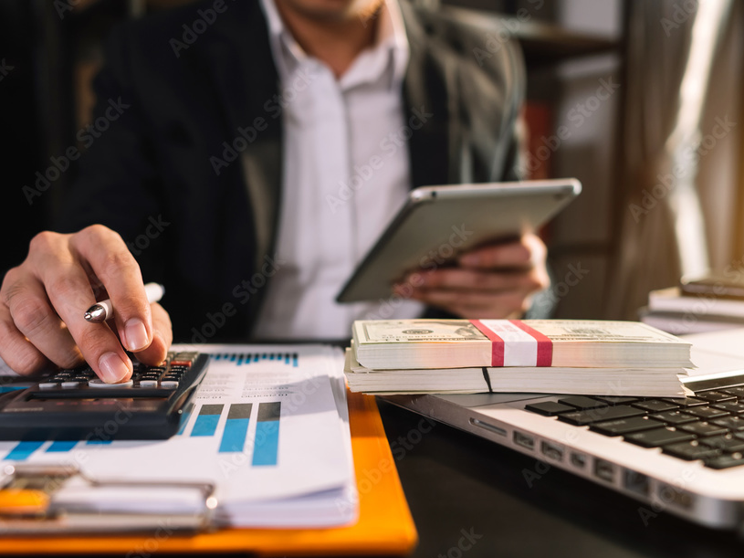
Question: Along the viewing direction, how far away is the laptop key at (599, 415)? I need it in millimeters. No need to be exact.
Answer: 292 millimetres

